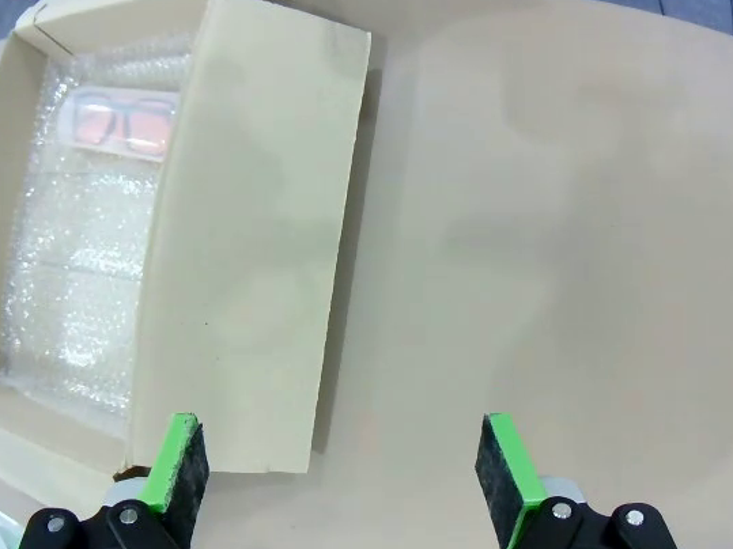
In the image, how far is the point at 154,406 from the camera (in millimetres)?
290

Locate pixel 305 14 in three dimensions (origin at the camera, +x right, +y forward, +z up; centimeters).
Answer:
(-4.7, 33.7, 19.7)

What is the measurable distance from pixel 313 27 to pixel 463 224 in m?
0.187

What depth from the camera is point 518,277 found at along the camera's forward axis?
342 mm

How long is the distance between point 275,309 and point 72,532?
0.821 ft

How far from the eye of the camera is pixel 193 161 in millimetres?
304

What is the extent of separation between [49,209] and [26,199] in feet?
0.125

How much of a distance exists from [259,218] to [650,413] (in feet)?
1.025

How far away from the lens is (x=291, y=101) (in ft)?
1.086

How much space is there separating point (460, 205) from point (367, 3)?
0.205m

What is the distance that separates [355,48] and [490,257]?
18.9 centimetres

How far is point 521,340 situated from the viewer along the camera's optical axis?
0.337 m

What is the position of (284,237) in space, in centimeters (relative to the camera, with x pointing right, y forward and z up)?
(-5.5, 32.7, 2.5)

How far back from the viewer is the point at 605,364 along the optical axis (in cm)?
32.3

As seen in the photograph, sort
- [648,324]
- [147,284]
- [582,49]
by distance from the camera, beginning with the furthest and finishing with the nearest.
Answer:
1. [582,49]
2. [648,324]
3. [147,284]

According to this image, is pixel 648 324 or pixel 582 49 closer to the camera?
pixel 648 324

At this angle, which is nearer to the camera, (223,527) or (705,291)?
(705,291)

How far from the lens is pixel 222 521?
0.366 metres

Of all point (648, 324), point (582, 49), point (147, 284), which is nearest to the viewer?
point (147, 284)

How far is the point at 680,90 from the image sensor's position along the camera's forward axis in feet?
1.094

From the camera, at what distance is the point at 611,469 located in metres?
0.312

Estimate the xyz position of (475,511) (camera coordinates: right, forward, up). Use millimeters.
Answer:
(79, 329, -174)

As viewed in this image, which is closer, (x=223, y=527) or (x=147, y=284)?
(x=147, y=284)
